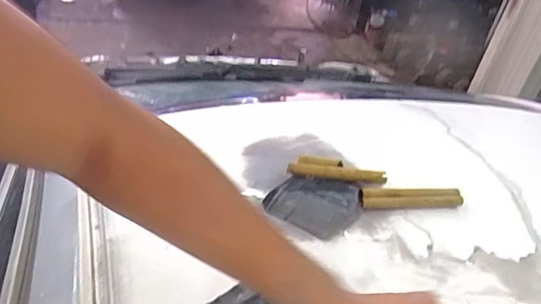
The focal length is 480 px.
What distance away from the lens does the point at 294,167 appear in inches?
26.23

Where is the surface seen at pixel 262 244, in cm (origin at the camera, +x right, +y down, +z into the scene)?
(-0.6, 7.5, 38.3)

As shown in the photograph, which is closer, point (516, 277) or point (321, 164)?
point (516, 277)

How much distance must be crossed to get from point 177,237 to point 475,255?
376 mm

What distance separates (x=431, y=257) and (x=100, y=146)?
40.5 centimetres

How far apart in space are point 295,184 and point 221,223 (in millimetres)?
304

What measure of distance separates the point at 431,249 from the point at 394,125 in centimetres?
37.0

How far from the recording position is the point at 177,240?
1.263 ft

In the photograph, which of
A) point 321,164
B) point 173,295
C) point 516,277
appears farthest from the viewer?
point 321,164

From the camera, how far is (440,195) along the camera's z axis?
638 mm

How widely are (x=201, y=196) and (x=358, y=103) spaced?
0.681 m

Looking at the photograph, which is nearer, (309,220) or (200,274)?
(200,274)

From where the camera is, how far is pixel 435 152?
82.1cm

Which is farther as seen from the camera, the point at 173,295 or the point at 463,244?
the point at 463,244

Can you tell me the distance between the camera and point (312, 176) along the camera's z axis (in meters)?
0.669

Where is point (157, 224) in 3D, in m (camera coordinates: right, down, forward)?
(-0.089, 0.057, 0.378)

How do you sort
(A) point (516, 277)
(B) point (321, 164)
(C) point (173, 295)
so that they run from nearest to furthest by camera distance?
(C) point (173, 295)
(A) point (516, 277)
(B) point (321, 164)

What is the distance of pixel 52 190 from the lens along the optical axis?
0.613 meters

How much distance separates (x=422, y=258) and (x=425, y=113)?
1.458 feet

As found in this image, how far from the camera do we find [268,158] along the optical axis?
0.731 metres

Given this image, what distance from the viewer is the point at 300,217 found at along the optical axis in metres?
0.603

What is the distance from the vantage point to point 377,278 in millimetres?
535

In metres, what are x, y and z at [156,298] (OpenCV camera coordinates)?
(-0.118, 0.152, 0.496)
